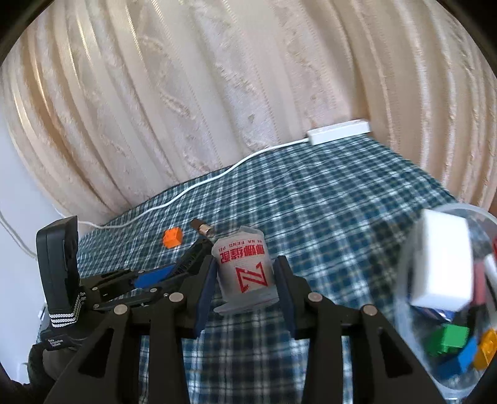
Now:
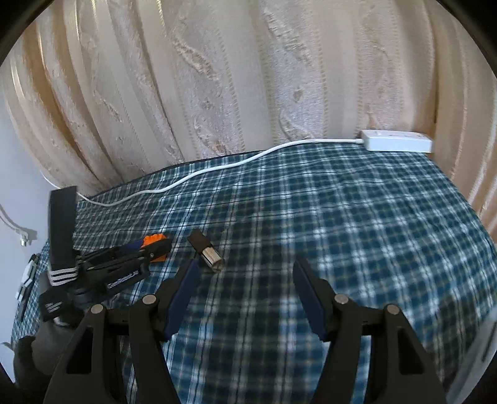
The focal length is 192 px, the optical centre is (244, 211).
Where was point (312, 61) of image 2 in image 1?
[256, 91]
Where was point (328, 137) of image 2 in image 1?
[282, 143]
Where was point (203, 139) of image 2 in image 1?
[191, 163]
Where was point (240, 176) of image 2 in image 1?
[220, 187]
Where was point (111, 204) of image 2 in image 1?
[124, 224]
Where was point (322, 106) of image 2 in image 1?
[271, 122]
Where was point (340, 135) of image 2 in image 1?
[291, 139]
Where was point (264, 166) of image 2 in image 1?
[237, 175]
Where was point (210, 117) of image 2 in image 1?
[194, 146]
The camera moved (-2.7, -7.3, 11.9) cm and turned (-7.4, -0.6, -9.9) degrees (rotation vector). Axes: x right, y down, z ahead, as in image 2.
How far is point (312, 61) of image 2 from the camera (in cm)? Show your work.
Match in image 1: (256, 91)
Lens distortion: too large to triangulate
Estimated depth ≈ 22.4 cm
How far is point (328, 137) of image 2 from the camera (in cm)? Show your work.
Match in image 1: (282, 143)
Lens distortion: too large to triangulate
Estimated depth ≈ 33.8 cm
